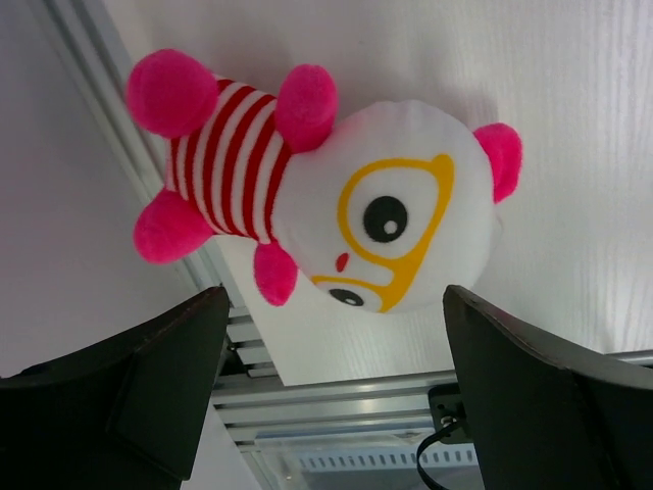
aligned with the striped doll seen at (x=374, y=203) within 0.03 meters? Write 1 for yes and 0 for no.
1
